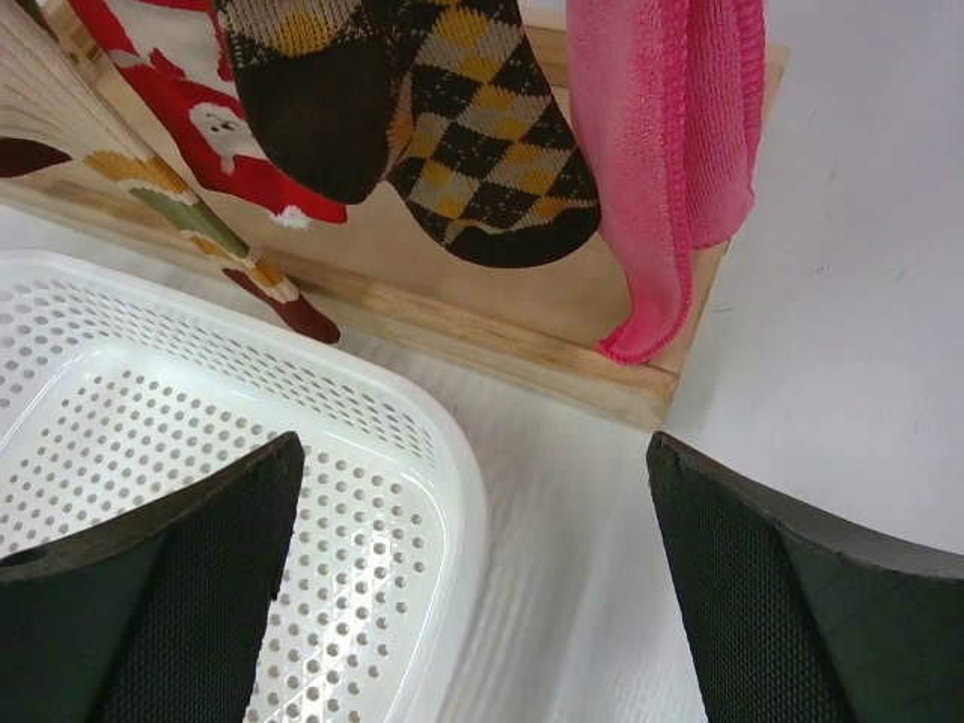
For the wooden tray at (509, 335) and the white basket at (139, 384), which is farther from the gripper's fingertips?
the white basket
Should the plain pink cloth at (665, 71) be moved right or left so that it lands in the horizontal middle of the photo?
left
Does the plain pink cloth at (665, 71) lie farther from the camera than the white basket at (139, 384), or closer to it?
closer
